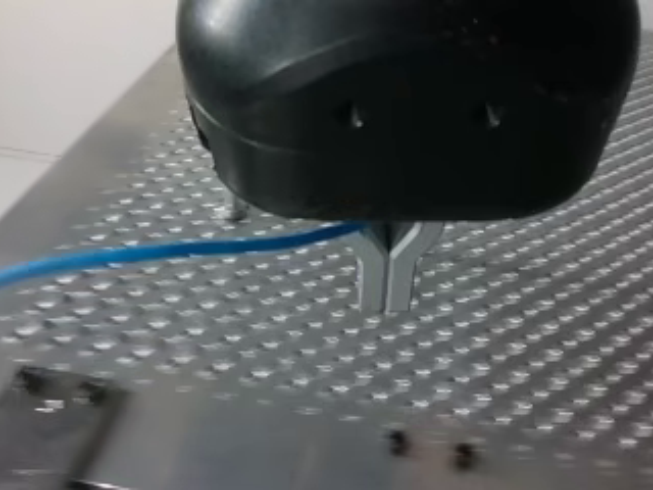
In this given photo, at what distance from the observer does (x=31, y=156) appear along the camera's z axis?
5.384 ft

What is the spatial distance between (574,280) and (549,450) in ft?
0.438

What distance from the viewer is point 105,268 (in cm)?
35.7

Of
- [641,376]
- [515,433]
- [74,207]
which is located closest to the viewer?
[515,433]

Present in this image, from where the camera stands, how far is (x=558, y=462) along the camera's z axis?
28.1cm

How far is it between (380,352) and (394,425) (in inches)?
1.80

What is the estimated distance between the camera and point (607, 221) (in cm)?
44.0

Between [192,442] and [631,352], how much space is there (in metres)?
0.240

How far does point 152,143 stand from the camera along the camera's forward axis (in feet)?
1.542

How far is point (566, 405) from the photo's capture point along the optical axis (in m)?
0.308

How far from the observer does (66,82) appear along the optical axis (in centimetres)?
148.0

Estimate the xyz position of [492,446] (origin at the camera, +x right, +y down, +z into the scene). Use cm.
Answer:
(7.7, 9.4, 28.5)

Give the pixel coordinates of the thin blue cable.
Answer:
[154,250]

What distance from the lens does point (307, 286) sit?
363 millimetres

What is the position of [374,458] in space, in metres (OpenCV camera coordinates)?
(0.021, 0.095, 0.275)

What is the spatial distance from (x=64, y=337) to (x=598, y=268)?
32.0 cm

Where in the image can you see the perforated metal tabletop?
(562, 337)

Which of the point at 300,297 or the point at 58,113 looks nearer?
the point at 300,297

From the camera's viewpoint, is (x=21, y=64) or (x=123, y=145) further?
(x=21, y=64)
